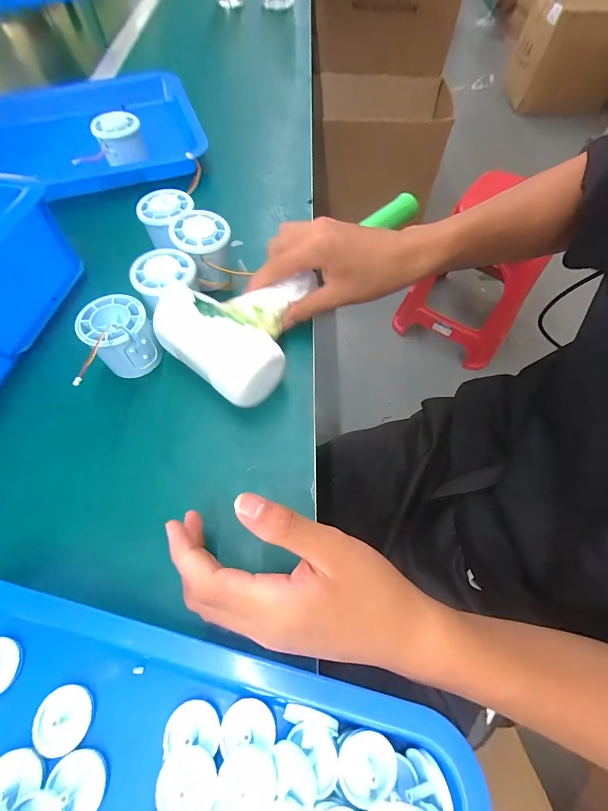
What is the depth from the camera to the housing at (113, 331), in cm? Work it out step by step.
Edge pixels: (90, 302), (156, 367)
Real span across the view ≈ 8.3 cm
Span in pixels = √((156 − 90)² + (367 − 302)²) = 93 px
Focal length ≈ 340 px
Depth = focal length × real span / span in pixels = 340 × 8.3 / 93 = 30.3 cm
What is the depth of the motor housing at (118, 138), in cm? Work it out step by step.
Edge pixels: (111, 111), (124, 165)
Real span across the view ≈ 7.0 cm
Span in pixels = √((124 − 111)² + (165 − 111)²) = 56 px
Depth = focal length × real span / span in pixels = 340 × 7.0 / 56 = 42.5 cm
